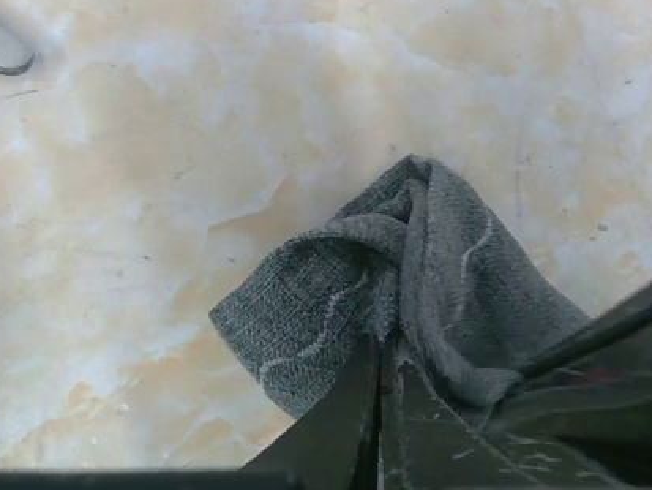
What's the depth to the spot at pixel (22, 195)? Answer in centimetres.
Roughly 19 cm.
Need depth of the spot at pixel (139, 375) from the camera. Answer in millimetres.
It's 190 mm away.
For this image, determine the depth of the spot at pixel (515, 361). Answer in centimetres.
Somewhere near 16 cm.
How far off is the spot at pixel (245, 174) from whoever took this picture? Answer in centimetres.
About 20 cm.
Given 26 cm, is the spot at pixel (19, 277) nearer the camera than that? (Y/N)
Y
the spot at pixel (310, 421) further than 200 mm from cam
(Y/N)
N
